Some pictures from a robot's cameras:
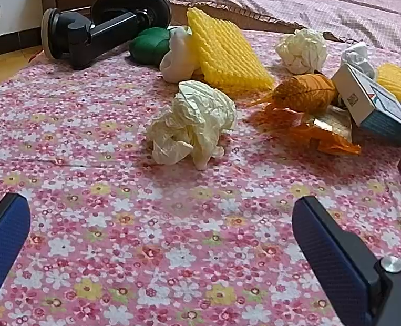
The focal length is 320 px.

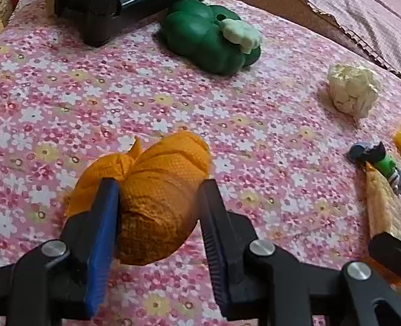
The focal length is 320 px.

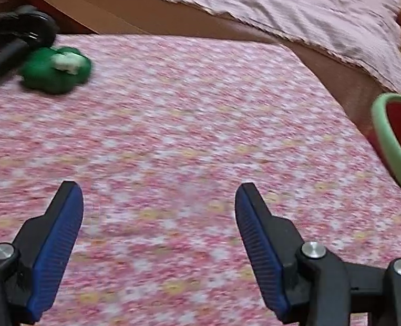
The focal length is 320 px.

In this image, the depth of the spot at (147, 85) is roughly 39.9 cm.
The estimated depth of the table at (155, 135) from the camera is 33.6 cm.
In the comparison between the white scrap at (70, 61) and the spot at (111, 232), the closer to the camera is the spot at (111, 232).
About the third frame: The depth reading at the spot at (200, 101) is 39.2 cm.
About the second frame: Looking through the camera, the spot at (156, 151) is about 12.9 cm away.
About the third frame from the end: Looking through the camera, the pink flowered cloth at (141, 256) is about 15.5 cm away.
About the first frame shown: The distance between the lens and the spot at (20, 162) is 19.7 cm.
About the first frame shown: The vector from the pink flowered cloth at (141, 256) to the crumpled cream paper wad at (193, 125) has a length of 8.4 cm.
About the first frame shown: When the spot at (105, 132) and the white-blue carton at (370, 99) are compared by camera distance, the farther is the spot at (105, 132).
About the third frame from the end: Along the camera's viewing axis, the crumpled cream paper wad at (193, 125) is 19.5 cm out.
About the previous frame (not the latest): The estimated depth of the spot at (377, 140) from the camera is 30.3 cm.
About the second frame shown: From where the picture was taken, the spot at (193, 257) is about 16.5 cm away.
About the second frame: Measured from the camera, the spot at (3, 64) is 17.8 cm away.
